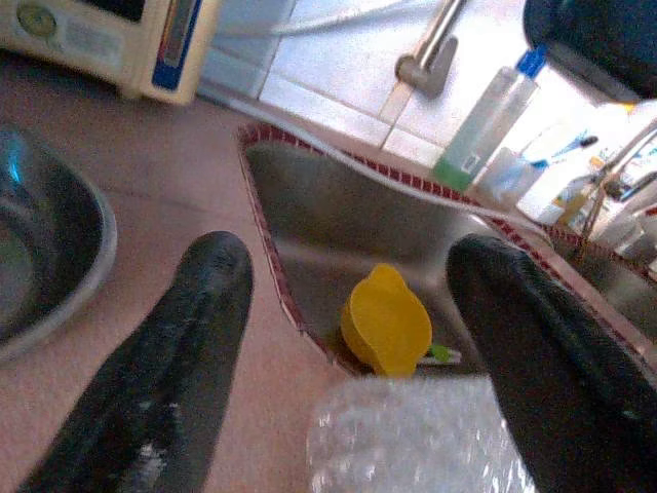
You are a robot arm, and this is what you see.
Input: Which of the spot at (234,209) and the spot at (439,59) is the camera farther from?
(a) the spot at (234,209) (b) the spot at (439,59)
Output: (b) the spot at (439,59)
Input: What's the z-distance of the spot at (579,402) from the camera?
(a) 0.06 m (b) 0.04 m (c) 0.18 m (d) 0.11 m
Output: (a) 0.06 m
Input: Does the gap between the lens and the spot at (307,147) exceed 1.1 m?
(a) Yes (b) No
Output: (b) No
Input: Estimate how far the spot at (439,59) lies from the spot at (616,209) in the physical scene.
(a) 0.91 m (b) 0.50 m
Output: (b) 0.50 m
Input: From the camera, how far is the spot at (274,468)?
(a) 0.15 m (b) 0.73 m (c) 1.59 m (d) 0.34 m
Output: (a) 0.15 m
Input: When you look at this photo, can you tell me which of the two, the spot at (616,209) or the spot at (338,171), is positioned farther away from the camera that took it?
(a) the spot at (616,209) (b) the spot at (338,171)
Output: (a) the spot at (616,209)
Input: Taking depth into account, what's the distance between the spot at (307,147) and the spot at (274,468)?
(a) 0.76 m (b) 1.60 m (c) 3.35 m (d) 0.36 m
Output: (d) 0.36 m
